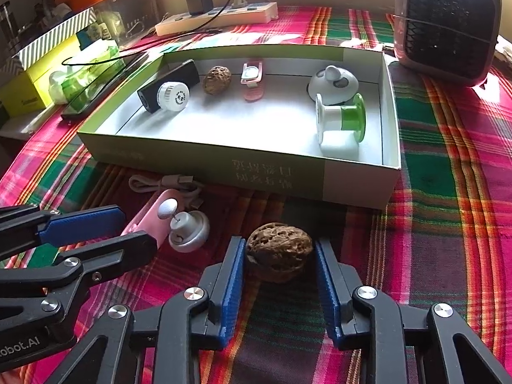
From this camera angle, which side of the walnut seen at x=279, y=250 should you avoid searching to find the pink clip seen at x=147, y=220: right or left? Right
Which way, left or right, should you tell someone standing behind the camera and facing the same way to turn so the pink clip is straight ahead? Left
